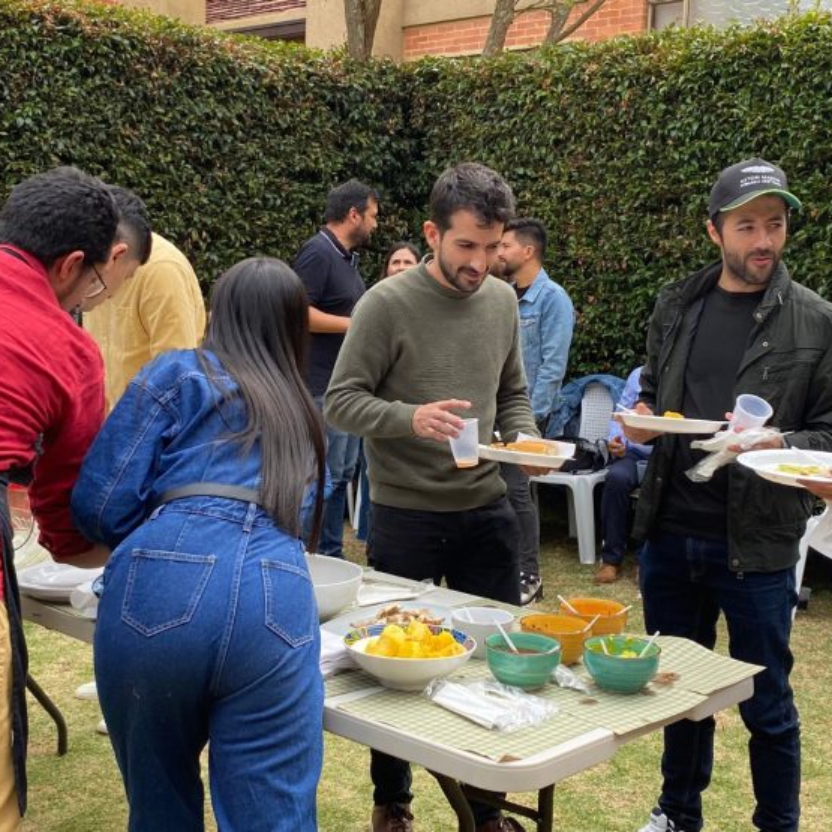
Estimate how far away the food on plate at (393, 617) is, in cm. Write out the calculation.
Opposite edges: (353, 625), (443, 624)
Real span ~ 21.6 cm
Span in the image = sqrt((443 - 353)**2 + (625 - 624)**2) = 90 px
Focal length ~ 1120 px
Depth = focal length * real span / span in the image = 1120 * 21.6 / 90 = 268.8 cm
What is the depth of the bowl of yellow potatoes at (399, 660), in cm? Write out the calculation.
Opposite edges: (350, 657), (473, 644)
Real span ~ 26.3 cm
Span in the image = sqrt((473 - 350)**2 + (657 - 644)**2) = 124 px
Depth = focal length * real span / span in the image = 1120 * 26.3 / 124 = 237.5 cm
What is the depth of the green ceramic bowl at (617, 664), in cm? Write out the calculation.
Opposite edges: (582, 659), (660, 659)
Real span ~ 16.2 cm
Span in the image = 660 - 582 = 78 px
Depth = focal length * real span / span in the image = 1120 * 16.2 / 78 = 232.6 cm
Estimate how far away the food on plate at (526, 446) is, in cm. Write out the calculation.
Opposite edges: (495, 444), (557, 449)
Real span ~ 18.2 cm
Span in the image = sqrt((557 - 495)**2 + (449 - 444)**2) = 62 px
Depth = focal length * real span / span in the image = 1120 * 18.2 / 62 = 328.8 cm
